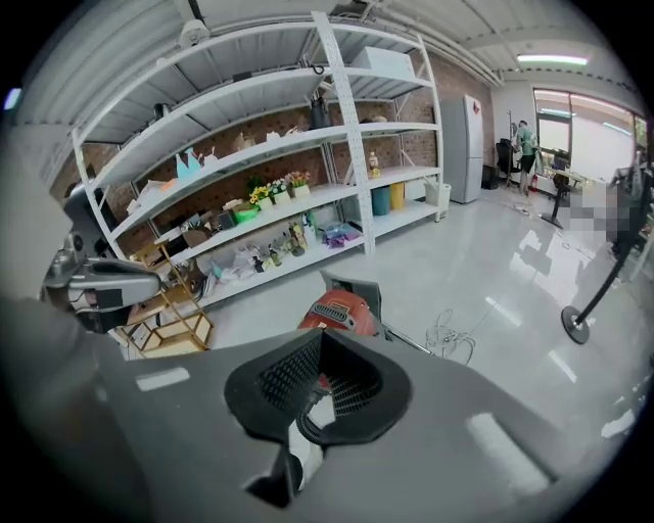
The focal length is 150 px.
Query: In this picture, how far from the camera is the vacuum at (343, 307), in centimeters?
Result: 43.9
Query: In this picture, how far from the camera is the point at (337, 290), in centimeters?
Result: 51.0
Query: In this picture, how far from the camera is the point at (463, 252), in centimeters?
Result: 103.8
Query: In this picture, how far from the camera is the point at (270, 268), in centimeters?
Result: 120.1
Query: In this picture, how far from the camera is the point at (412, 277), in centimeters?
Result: 100.1
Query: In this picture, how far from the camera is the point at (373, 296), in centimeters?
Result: 54.8
